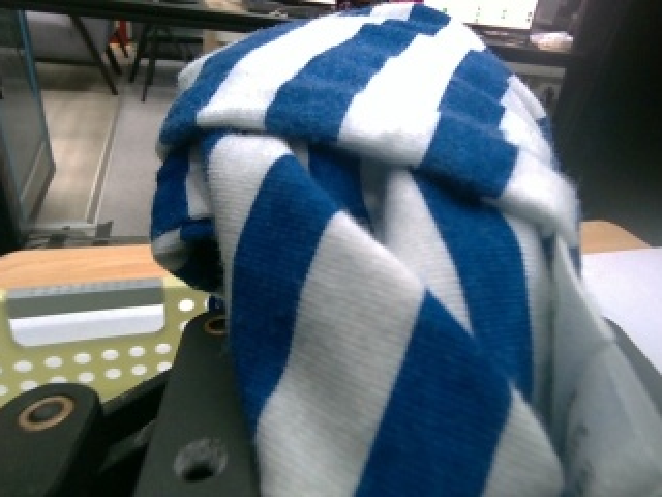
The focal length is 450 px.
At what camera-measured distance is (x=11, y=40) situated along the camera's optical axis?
1.319 metres

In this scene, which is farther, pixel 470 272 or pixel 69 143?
pixel 69 143

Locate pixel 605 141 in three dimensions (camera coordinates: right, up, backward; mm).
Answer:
(765, 297, -1252)

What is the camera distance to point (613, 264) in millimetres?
538

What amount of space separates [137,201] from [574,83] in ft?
5.359

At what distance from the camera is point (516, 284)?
0.208 ft

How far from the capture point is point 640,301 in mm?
477

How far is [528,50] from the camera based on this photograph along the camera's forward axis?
128.2cm

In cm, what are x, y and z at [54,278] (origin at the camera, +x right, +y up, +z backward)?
(-24.9, -2.7, -40.0)

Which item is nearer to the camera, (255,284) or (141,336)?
(255,284)

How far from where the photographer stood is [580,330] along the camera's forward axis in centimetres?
6.2

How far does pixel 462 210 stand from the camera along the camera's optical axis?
6.5 cm

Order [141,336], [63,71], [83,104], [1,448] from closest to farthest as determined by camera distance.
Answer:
[1,448] → [141,336] → [83,104] → [63,71]

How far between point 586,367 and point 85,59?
3.299 m

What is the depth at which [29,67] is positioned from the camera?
4.970 ft

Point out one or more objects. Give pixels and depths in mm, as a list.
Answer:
- cloth (385, 257): 58 mm

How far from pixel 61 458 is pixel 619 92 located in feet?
4.817

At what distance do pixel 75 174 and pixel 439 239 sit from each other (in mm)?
2243
